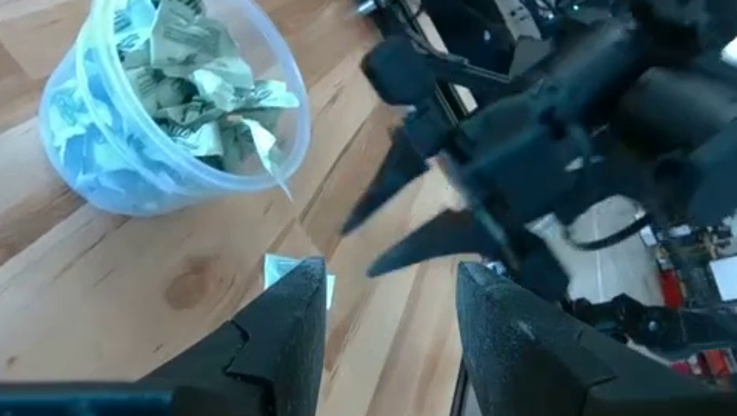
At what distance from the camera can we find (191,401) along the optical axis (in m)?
0.043

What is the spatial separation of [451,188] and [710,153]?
35.8cm

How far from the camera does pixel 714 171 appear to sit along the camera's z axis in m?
0.238

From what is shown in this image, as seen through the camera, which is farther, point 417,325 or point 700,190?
point 417,325

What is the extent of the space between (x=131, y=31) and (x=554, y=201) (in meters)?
0.199

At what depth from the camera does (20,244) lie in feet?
0.665

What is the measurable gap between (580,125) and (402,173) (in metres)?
0.104

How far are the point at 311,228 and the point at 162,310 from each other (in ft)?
0.439

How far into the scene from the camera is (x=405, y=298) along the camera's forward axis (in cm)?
43.0

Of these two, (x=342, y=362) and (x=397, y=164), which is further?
(x=342, y=362)

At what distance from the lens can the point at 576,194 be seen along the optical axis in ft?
0.816

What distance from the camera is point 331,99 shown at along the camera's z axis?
0.435 metres

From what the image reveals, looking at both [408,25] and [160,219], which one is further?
[408,25]

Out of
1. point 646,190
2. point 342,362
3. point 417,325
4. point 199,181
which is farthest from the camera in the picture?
point 417,325

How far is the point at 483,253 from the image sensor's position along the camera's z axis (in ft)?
0.998

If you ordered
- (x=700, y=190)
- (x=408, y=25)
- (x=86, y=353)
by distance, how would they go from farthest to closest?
(x=408, y=25) → (x=700, y=190) → (x=86, y=353)

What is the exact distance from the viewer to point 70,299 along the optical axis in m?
0.212

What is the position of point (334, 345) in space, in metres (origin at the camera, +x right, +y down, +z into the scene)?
(-0.023, 0.094, 0.341)

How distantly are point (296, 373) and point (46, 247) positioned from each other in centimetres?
18.4

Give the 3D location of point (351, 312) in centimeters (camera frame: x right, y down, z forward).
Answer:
(-1.3, 7.6, 36.6)

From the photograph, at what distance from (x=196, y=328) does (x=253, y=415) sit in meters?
0.215

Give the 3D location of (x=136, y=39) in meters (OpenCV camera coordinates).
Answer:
(-0.085, -0.062, 0.178)

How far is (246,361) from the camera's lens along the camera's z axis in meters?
0.064
